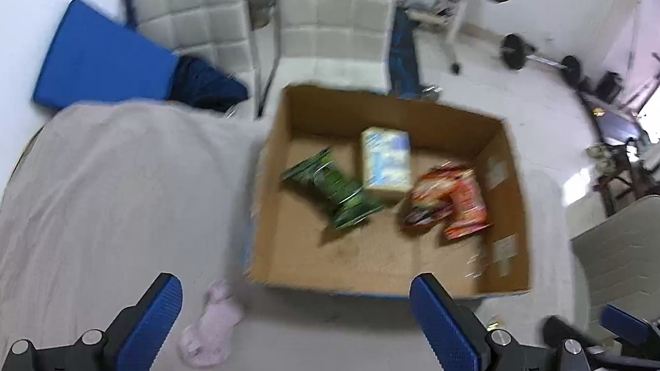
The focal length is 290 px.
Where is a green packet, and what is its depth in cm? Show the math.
Location: (330, 190)
Edges: (301, 161), (361, 223)
Span in pixels = sqrt((361 - 301)**2 + (223 - 161)**2) = 86 px
Real span ~ 11.6 cm
Distance = focal length * real span / span in pixels = 290 * 11.6 / 86 = 39.1 cm
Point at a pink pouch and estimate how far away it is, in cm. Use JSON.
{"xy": [210, 325], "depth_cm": 32.0}
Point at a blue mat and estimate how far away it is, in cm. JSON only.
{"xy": [96, 61], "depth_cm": 58.1}
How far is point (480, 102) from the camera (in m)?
1.476
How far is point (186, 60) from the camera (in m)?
0.861
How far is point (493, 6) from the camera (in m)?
1.503
